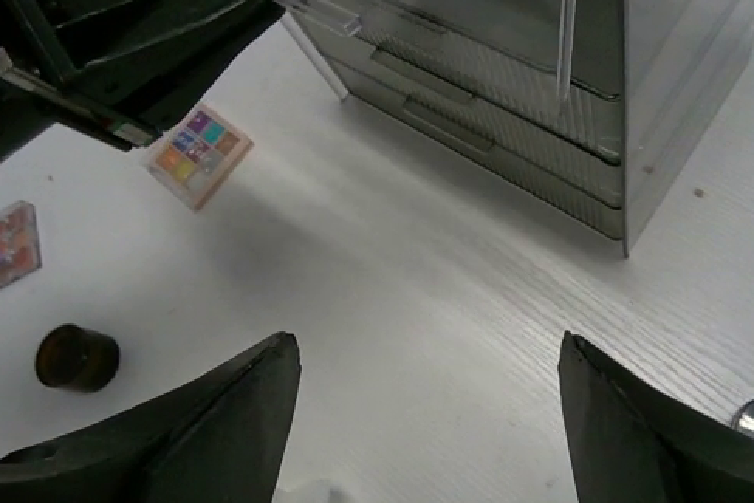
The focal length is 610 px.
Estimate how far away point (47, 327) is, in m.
0.48
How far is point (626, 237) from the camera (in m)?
0.35
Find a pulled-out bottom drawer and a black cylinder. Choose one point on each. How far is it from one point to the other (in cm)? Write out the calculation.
Pulled-out bottom drawer: pixel (606, 218), depth ≈ 35.4 cm
Black cylinder: pixel (76, 358), depth ≈ 42.1 cm
Difference across the image ≈ 36.4 cm
Depth difference = 42.1 - 35.4 = 6.7 cm
Straight-line distance = √(difference across the image² + depth difference²) = √(36.4² + 6.7²) = 37.0 cm
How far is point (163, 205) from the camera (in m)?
0.49
